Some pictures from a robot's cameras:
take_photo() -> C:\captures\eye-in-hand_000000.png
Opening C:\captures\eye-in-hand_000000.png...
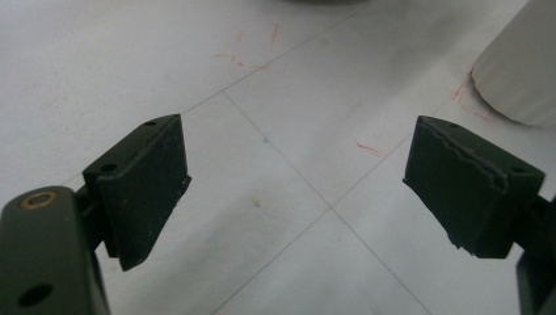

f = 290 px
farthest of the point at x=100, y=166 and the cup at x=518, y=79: the cup at x=518, y=79
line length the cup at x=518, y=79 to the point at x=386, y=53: 8 centimeters
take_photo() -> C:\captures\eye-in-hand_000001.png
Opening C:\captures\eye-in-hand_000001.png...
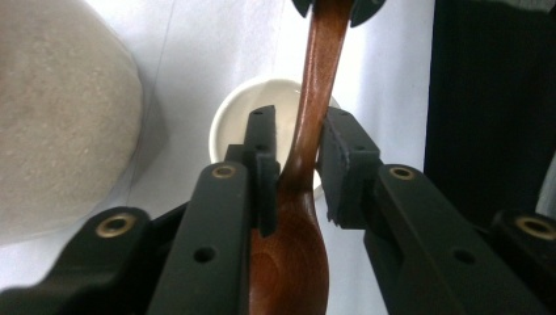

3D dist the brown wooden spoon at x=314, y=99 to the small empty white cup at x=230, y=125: 5 centimeters
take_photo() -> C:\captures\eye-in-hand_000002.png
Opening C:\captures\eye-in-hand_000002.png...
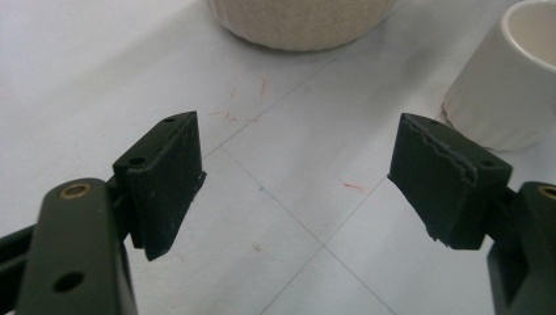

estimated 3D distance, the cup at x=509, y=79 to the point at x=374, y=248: 12 centimeters
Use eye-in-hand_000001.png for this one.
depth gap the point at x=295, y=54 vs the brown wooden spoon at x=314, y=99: 11 centimeters
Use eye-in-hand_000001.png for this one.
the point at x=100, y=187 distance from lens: 18 centimeters
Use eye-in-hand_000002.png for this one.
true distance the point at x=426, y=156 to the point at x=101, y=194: 9 centimeters
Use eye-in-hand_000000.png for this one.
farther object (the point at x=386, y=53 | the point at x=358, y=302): the point at x=386, y=53
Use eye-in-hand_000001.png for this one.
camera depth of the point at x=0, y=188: 12 centimeters
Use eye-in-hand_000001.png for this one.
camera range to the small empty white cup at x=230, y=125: 14 centimeters
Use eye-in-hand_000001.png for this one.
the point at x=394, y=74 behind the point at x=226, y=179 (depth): 12 centimeters
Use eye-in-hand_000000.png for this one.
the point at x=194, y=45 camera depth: 18 centimeters
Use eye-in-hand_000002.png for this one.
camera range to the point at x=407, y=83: 22 centimeters
